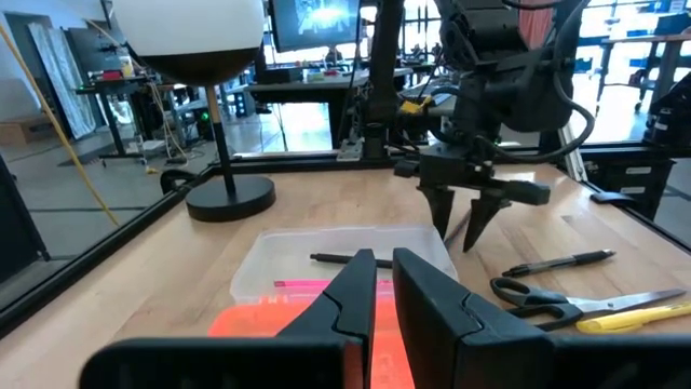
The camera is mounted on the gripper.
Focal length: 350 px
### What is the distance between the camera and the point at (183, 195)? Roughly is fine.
roughly 68 centimetres

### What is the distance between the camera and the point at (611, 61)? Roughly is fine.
roughly 412 centimetres

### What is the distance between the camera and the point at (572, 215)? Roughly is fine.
roughly 51 centimetres

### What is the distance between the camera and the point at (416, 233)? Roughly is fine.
roughly 45 centimetres

